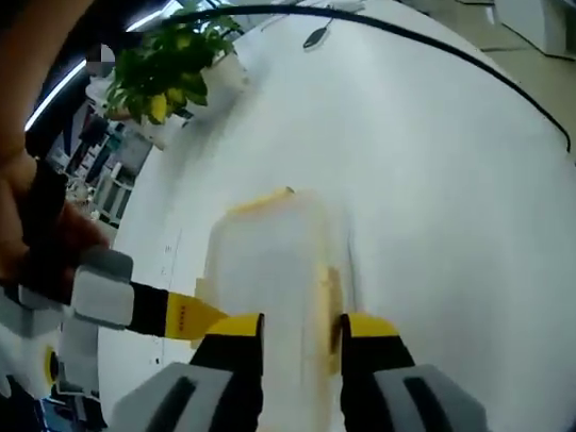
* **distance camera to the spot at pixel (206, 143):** 48.2 cm
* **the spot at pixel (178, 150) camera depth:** 59.9 cm
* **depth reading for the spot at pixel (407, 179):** 18.5 cm
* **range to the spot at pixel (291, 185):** 26.5 cm
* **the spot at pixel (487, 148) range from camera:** 14.2 cm
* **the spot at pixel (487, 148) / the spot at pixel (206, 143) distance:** 52.1 cm
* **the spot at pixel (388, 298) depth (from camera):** 15.5 cm
